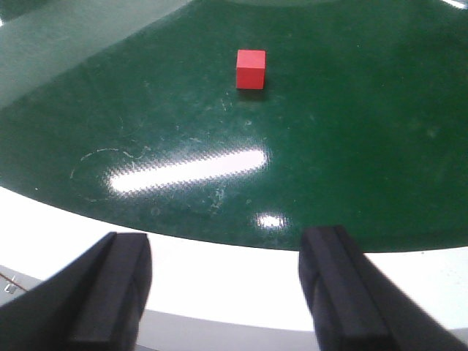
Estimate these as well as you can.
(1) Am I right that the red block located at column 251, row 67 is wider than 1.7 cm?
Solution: Yes
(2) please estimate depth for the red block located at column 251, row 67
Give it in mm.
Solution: Approximately 452 mm
